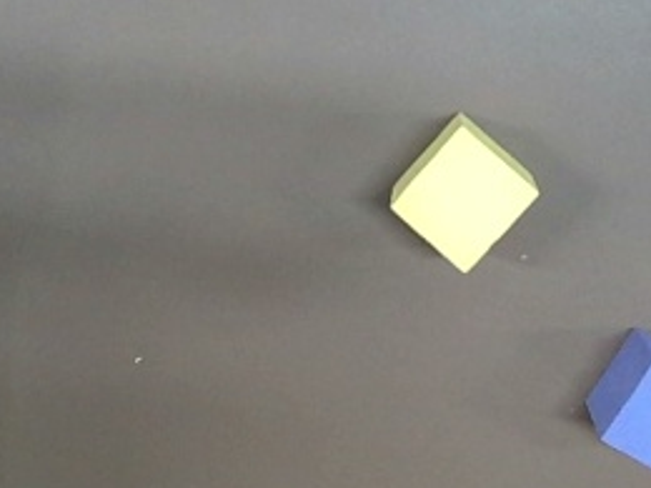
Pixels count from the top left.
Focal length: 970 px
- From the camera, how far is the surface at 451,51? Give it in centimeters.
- The depth is 57.6 cm.
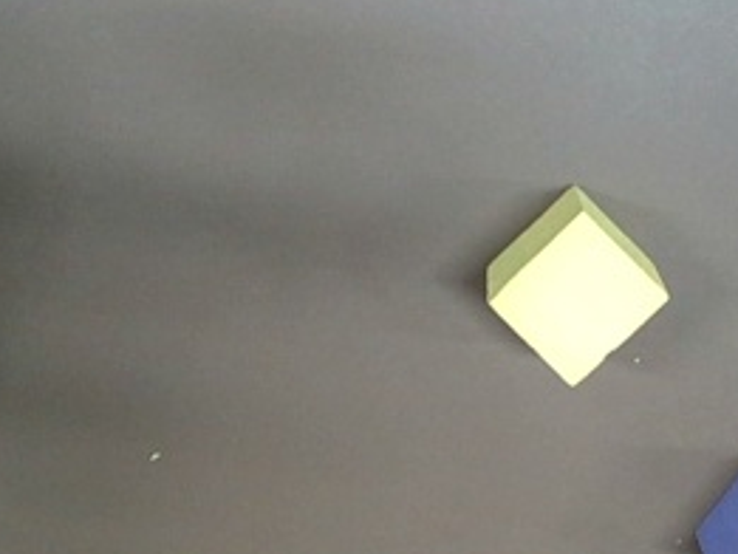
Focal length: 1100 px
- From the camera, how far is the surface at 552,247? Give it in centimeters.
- The depth is 49.2 cm.
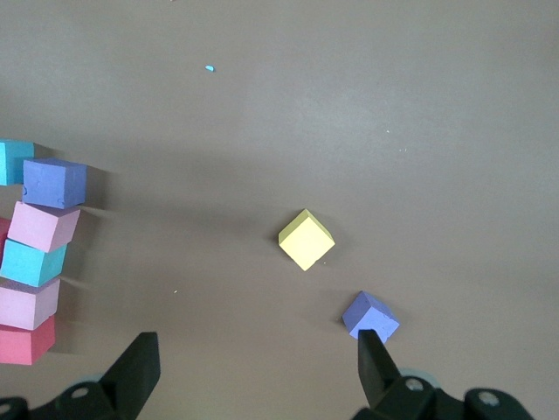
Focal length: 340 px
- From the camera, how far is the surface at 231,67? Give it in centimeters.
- The depth is 50.5 cm.
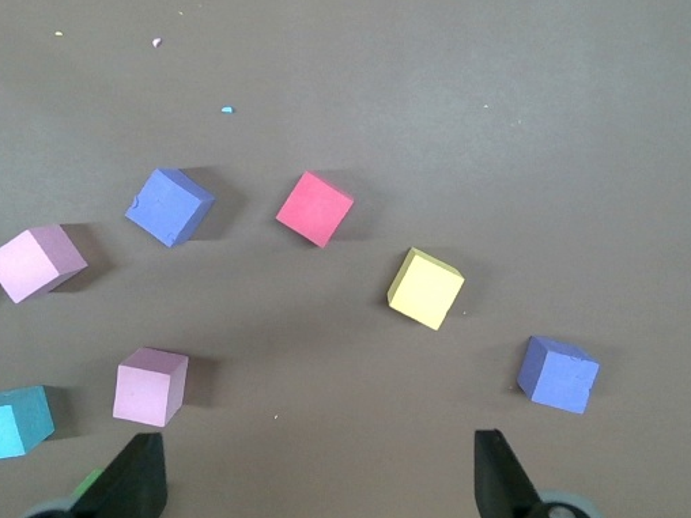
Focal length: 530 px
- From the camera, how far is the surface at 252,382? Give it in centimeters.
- The depth is 64.2 cm.
